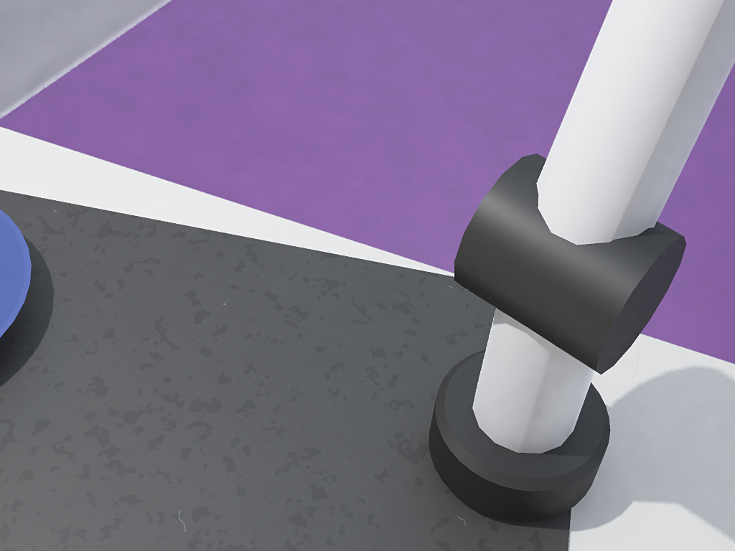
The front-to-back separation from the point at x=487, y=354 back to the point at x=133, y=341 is 8.9 centimetres.
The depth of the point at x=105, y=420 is 56.4 centimetres.
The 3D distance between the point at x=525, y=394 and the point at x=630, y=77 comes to 15.5 centimetres.
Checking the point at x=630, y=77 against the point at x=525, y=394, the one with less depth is the point at x=630, y=77.
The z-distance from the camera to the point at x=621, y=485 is 56.2 centimetres.
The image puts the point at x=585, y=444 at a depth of 53.3 centimetres.
